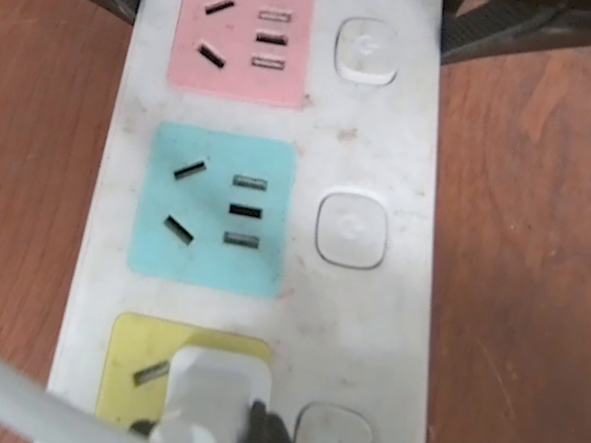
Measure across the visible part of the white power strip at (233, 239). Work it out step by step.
Physical size ≈ 7.4 cm
Endpoints: (85, 233), (432, 249)
Size in the image = √((432 - 85)² + (249 - 233)²) = 347 px
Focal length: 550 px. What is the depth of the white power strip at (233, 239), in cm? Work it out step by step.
Depth = focal length · physical size / size in the image = 550 · 7.4 / 347 = 11.7 cm
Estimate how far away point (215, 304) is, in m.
0.112
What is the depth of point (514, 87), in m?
0.164
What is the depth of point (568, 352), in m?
0.141
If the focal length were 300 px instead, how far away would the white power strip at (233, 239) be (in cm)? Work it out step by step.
Depth = focal length · physical size / size in the image = 300 · 7.4 / 347 = 6.4 cm
